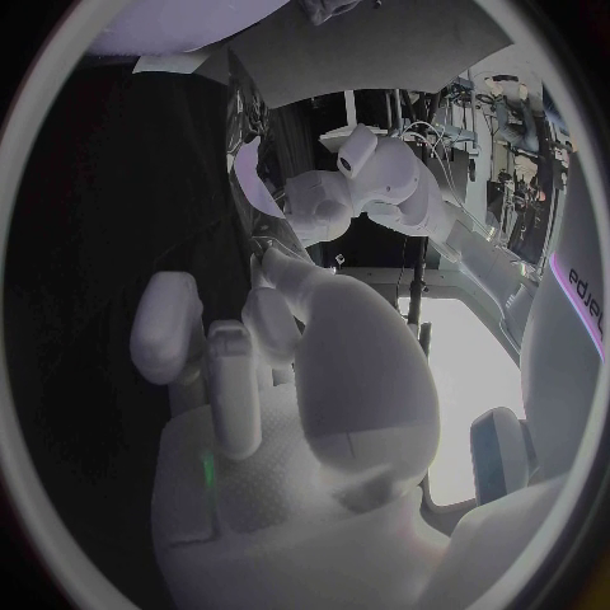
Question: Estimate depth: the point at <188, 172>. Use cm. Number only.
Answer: 52.1

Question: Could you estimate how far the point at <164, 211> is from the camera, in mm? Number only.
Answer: 454

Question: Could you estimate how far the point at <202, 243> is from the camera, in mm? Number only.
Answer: 655

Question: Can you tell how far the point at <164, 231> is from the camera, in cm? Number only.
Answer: 46.7

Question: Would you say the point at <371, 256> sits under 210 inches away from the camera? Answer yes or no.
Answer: yes

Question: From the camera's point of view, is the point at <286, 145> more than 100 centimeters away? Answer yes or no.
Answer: yes

